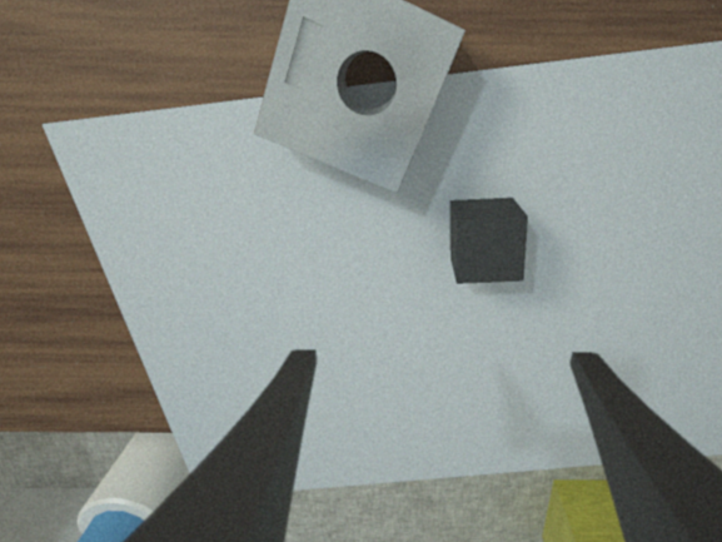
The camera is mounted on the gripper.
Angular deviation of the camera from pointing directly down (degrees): 25
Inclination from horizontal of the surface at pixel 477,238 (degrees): 0
